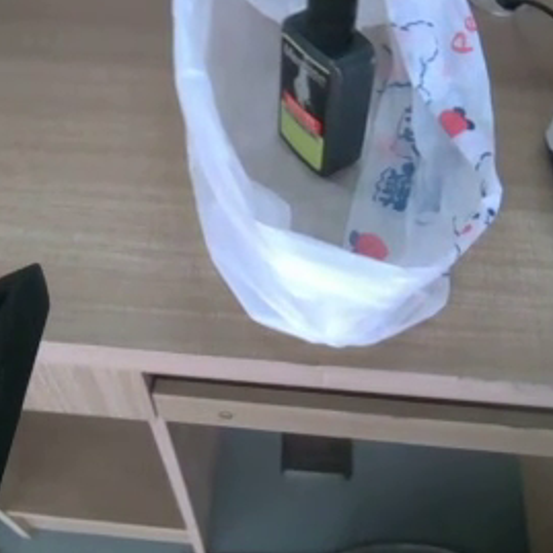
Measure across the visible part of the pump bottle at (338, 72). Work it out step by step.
Actual span ~ 6.3 cm
Endpoints: (279, 71), (372, 73)
Span in pixels = sqrt((372 - 279)**2 + (73 - 71)**2) = 93 px
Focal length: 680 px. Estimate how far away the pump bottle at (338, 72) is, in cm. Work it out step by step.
Depth = focal length * actual span / span in pixels = 680 * 6.3 / 93 = 46.1 cm
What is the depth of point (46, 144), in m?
0.51
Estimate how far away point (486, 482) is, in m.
1.10
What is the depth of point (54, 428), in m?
1.01
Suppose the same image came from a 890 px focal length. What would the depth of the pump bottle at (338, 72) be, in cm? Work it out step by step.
Depth = focal length * actual span / span in pixels = 890 * 6.3 / 93 = 60.3 cm
